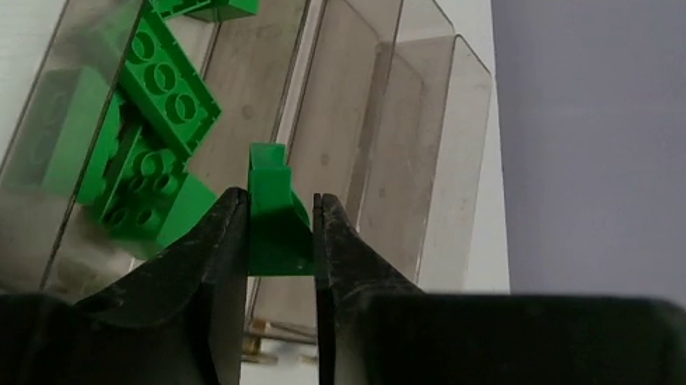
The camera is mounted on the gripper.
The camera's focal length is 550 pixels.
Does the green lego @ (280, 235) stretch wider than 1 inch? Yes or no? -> no
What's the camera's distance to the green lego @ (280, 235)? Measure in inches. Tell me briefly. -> Depth: 6 inches.
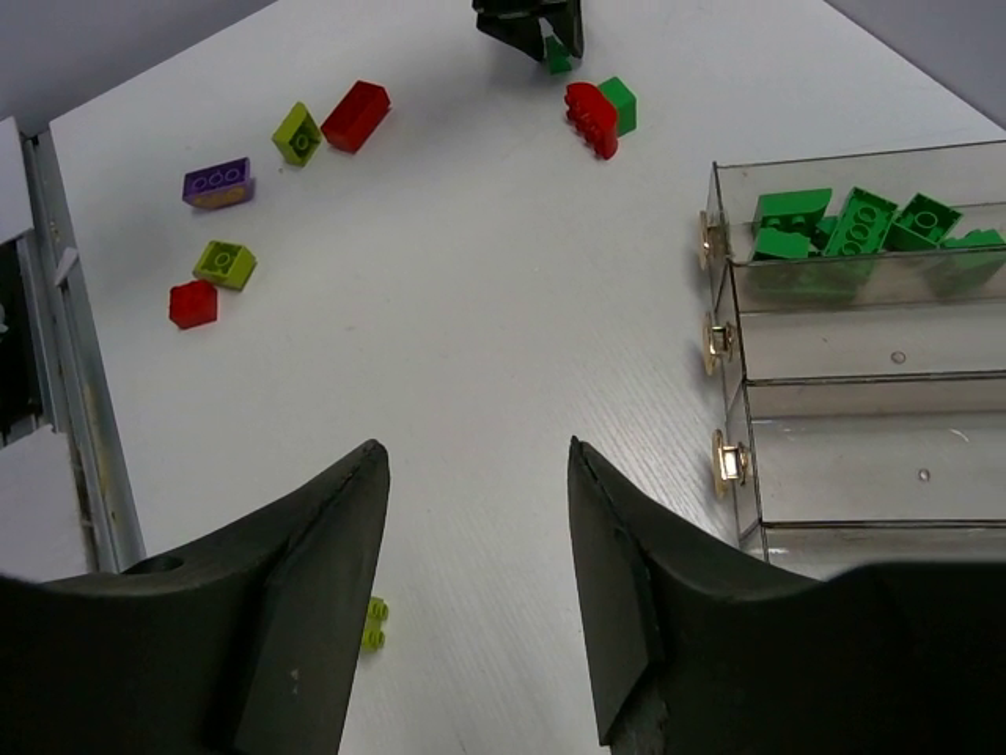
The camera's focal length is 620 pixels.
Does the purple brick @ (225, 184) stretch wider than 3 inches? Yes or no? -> no
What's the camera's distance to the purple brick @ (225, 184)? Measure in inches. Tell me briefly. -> Depth: 22 inches.
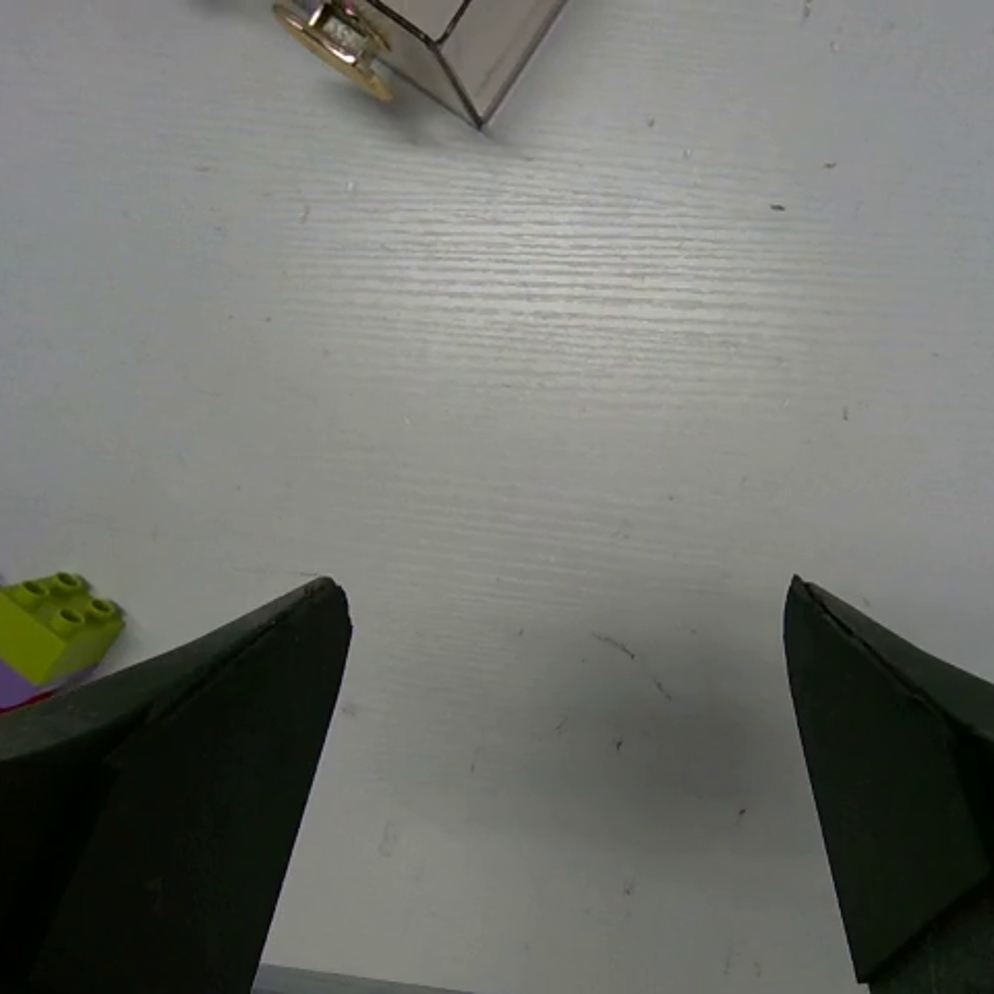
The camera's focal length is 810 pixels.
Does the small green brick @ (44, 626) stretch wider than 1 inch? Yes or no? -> yes
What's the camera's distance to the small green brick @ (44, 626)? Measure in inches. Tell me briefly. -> Depth: 11 inches.
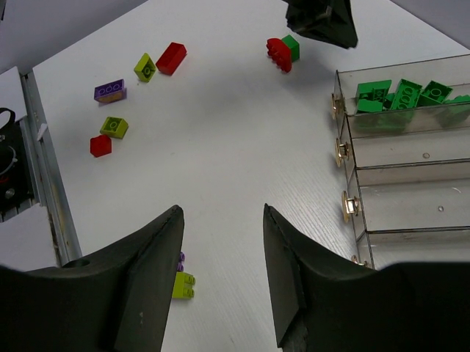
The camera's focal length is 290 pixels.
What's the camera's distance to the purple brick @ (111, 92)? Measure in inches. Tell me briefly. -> Depth: 22 inches.
